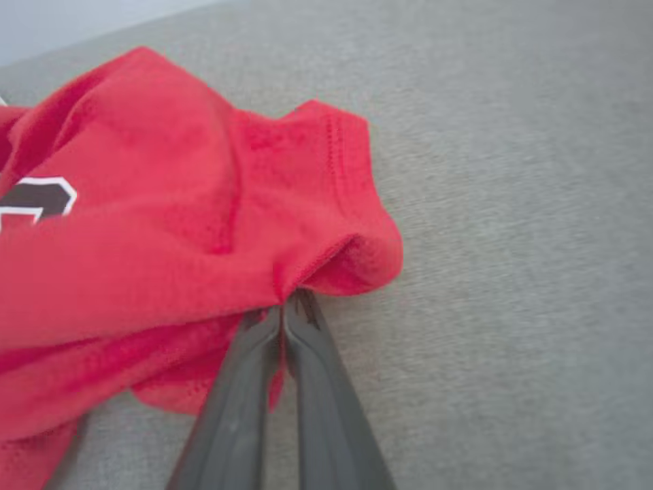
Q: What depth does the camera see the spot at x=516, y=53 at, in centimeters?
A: 21.5cm.
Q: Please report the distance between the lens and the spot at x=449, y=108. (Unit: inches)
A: 7.4in.
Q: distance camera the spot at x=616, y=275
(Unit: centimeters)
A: 13.9cm.
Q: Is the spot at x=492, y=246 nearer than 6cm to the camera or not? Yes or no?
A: No.
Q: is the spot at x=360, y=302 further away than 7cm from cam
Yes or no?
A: Yes.
